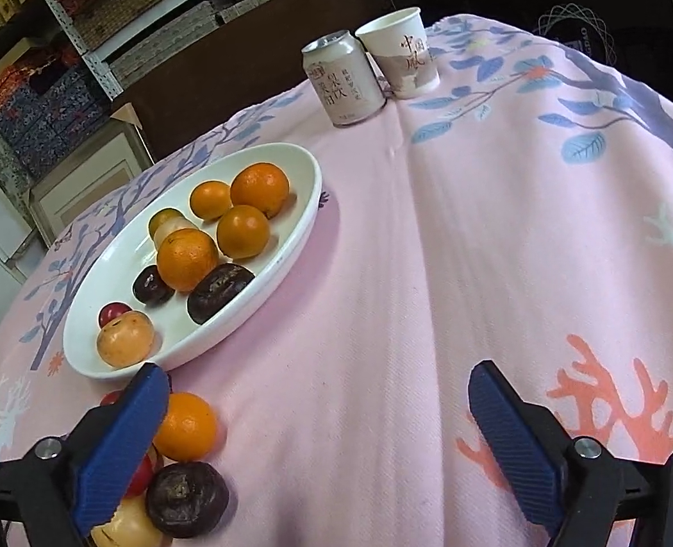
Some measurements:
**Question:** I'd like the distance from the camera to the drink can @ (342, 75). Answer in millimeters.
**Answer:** 350mm

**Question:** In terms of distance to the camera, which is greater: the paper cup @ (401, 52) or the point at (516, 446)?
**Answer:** The paper cup @ (401, 52)

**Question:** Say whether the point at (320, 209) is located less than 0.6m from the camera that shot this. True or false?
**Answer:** True

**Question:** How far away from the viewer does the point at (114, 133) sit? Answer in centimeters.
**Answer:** 108.8cm

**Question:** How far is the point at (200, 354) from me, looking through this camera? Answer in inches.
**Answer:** 8.7in

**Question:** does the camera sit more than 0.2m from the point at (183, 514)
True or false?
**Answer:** False

